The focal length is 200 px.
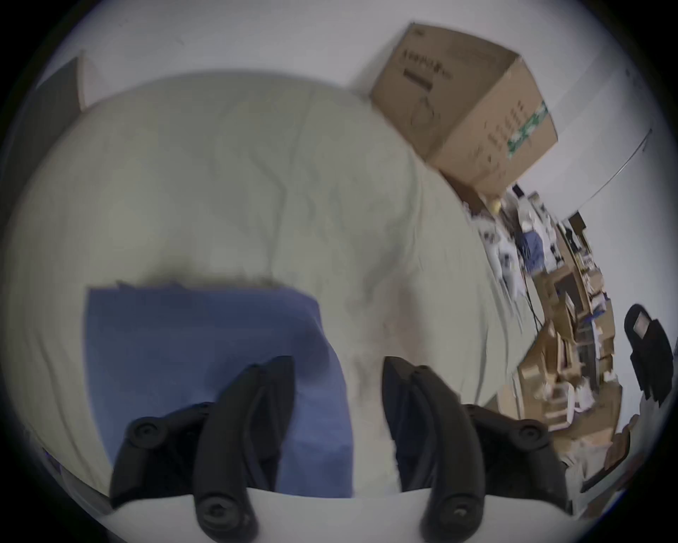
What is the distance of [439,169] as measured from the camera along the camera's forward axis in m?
0.546

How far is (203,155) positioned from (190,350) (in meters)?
0.247

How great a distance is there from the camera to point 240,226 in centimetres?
19.0

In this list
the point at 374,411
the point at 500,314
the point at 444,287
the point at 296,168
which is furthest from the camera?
the point at 500,314

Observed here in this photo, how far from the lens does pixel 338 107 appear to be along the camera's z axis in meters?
0.436

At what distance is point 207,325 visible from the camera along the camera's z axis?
13.6cm

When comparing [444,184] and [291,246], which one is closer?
[291,246]

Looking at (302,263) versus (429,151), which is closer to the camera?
(302,263)

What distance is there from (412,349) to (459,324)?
0.115 metres

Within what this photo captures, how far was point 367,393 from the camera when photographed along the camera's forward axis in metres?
0.175

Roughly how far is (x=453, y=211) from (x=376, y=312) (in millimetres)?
375

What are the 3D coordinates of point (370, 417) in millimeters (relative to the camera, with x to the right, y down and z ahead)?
(31, 145, 165)

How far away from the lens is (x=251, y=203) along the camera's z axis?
0.205 meters

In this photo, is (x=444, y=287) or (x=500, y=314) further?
(x=500, y=314)

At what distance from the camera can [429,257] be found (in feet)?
0.975

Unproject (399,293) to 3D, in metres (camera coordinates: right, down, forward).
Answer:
(0.075, 0.026, 0.241)

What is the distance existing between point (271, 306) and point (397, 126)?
2.423 ft

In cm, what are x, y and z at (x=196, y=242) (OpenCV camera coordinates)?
(-14.0, -3.0, 16.4)

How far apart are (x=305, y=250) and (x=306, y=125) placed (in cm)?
29.0

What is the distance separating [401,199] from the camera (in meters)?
0.334

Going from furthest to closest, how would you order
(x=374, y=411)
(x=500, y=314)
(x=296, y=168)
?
(x=500, y=314) → (x=296, y=168) → (x=374, y=411)

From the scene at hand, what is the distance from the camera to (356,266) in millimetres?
230

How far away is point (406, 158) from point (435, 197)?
129 millimetres
